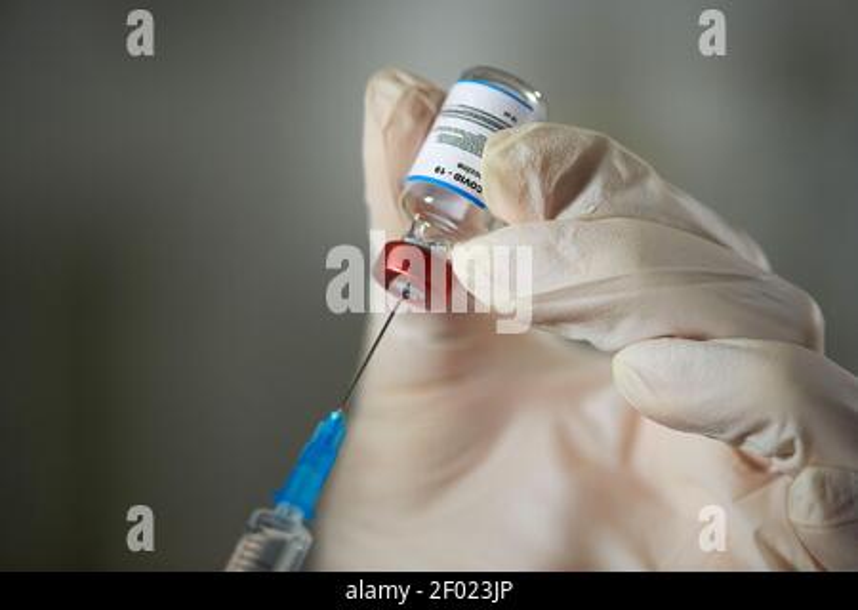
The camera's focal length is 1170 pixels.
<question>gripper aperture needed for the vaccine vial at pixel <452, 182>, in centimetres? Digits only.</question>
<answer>1.6</answer>
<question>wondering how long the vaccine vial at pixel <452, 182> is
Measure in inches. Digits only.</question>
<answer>1.6</answer>
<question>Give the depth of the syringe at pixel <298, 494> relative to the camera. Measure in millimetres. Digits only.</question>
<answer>176</answer>
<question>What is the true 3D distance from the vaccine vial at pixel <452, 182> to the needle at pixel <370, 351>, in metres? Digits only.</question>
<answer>0.035</answer>
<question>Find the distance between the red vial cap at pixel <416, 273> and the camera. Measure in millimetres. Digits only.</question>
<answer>191</answer>
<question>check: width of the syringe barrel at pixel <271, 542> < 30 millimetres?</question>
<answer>Yes</answer>
